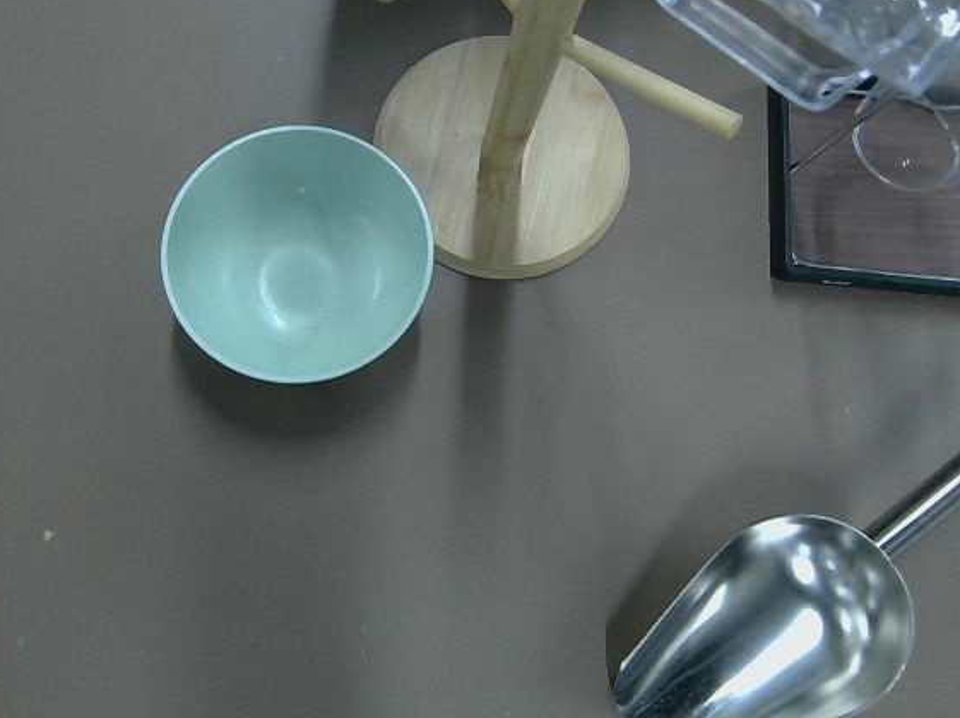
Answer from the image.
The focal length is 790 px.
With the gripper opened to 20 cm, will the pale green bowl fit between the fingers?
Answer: yes
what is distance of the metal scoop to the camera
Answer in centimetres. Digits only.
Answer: 39.7
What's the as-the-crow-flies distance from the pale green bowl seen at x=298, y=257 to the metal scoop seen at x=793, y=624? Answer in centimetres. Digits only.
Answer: 32.0
